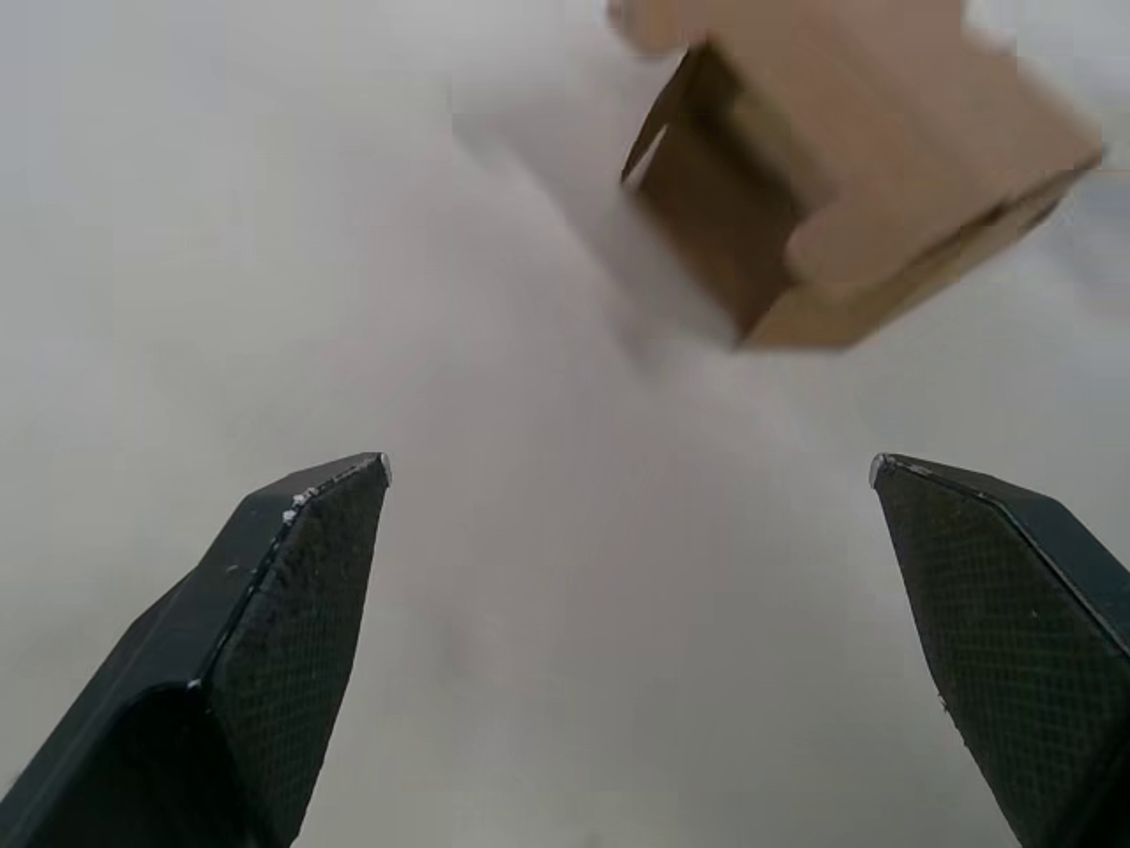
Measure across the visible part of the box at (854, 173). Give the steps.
Actual size ≈ 13.6 cm
Edges: (624, 173), (1084, 173)
Size in the image = 1084 - 624 = 460 px
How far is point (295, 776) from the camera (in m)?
0.067
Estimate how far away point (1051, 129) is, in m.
0.196
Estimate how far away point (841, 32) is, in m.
0.184
